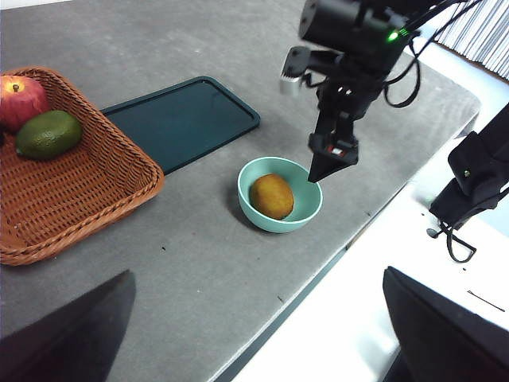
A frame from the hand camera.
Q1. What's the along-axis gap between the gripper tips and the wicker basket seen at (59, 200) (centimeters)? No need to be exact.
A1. It's 32 cm.

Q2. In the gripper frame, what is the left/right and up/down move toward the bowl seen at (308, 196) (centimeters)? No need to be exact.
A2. The alignment correction needed for the bowl seen at (308, 196) in gripper coordinates is 7 cm to the right and 12 cm down.

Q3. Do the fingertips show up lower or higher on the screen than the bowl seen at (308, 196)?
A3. The fingertips are lower in the camera image.

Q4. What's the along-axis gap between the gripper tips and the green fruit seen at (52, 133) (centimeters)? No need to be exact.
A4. It's 35 cm.

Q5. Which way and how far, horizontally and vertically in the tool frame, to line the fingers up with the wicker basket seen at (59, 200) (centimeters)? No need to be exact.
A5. You'd move 25 cm to the left and 10 cm down.

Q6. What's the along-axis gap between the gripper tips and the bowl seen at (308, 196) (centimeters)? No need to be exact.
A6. It's 38 cm.

